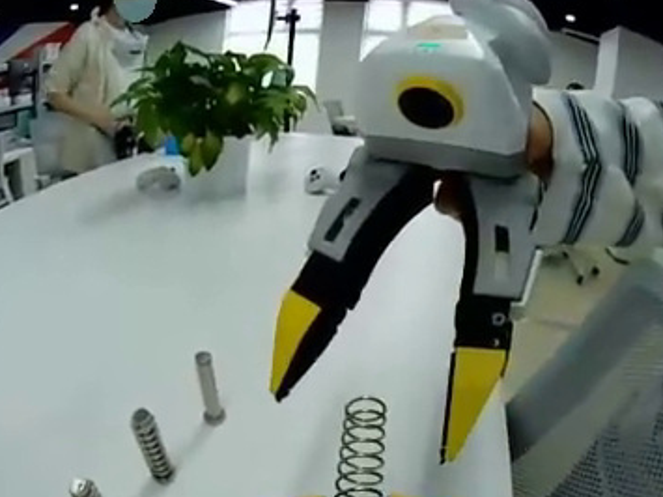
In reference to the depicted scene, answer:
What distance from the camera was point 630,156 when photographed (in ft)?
0.68

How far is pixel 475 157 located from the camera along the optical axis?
166 mm

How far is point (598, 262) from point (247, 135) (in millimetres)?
3262

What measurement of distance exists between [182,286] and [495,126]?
0.40m

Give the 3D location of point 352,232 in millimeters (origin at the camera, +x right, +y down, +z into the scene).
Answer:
(10, -8, 187)

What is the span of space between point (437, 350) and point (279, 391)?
8.95 inches

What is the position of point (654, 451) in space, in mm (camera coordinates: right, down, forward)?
(198, 115, 156)

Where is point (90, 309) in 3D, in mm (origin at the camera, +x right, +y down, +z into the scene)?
(-283, 58, 396)

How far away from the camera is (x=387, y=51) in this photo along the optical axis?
14.2cm

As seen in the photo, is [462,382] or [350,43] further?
[350,43]

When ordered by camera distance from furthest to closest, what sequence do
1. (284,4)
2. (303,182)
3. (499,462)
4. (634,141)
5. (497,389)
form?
1. (284,4)
2. (303,182)
3. (497,389)
4. (499,462)
5. (634,141)

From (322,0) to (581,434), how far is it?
20.285 feet

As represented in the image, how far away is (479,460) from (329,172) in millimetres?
694

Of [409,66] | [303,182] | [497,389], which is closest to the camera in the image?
[409,66]

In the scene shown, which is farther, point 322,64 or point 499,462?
point 322,64

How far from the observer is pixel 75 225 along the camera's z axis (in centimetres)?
66.6

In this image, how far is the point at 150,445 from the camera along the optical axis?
194 millimetres

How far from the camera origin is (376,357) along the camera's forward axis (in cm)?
34.6

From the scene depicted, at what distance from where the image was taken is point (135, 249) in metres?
0.55

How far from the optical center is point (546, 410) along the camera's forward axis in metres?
0.26

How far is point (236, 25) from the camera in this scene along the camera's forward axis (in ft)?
17.07

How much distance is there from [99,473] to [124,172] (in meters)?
1.09

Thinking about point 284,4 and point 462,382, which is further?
point 284,4
